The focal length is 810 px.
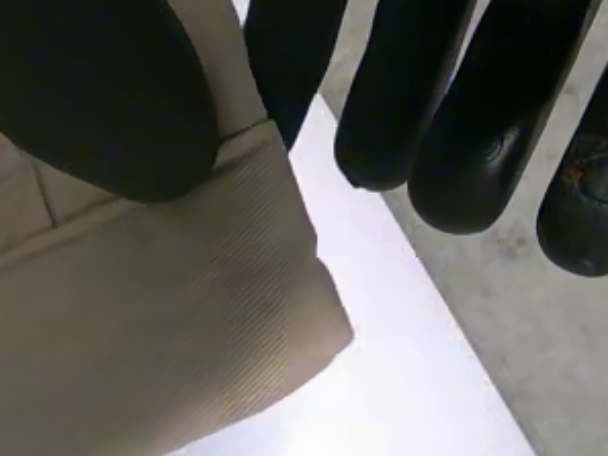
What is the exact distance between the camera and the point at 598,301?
23.15 inches

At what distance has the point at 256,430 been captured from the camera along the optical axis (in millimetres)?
362

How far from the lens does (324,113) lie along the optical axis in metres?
0.66

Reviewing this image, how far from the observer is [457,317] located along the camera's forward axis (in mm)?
639

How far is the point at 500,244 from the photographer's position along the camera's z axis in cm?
62.0

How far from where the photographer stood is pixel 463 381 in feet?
1.91

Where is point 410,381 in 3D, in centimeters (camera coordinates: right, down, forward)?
(6.9, 9.9, 51.4)

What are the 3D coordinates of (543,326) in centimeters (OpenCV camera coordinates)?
(18.4, 7.5, 60.9)

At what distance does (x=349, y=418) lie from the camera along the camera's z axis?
42.9 cm

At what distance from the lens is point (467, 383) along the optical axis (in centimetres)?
58.7

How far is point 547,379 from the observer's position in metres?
0.61

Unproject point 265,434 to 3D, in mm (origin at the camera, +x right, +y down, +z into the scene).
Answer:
(-17, 94, 365)
